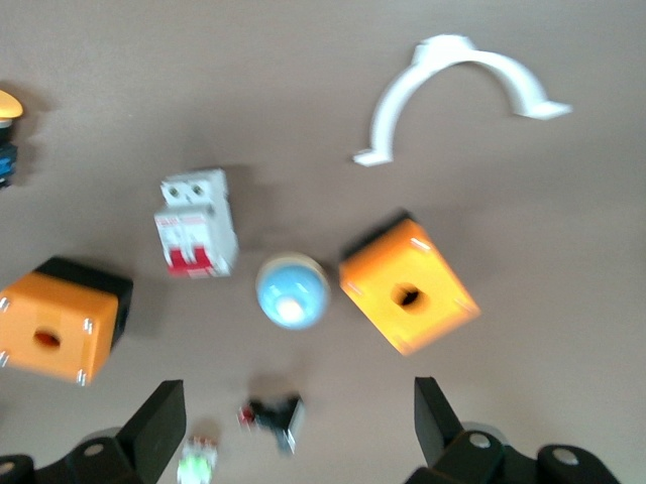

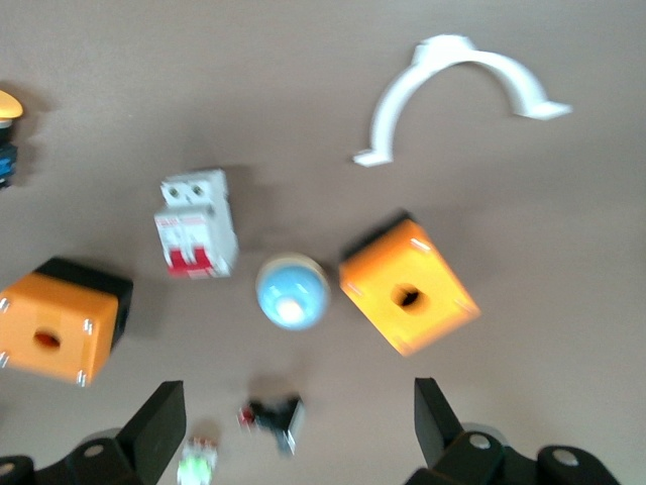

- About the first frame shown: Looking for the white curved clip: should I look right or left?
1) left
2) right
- 2) right
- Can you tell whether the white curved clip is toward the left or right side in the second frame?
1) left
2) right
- 2) right
